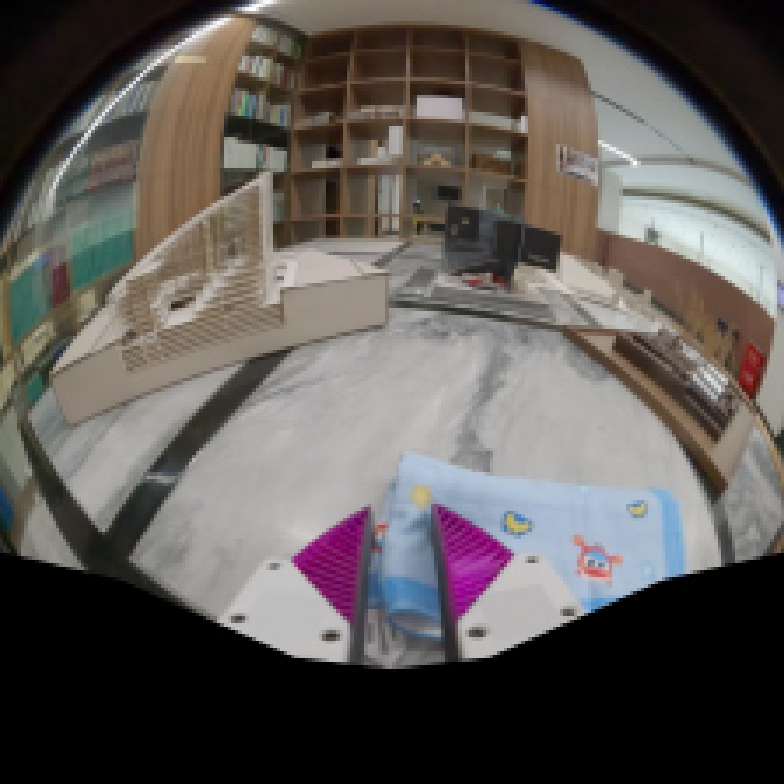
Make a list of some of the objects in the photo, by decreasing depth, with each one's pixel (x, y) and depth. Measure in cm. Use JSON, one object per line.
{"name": "black monitor", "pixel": [477, 239], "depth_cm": 72.6}
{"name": "black monitor", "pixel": [540, 246], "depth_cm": 57.4}
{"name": "white architectural model", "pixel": [218, 292], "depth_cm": 32.1}

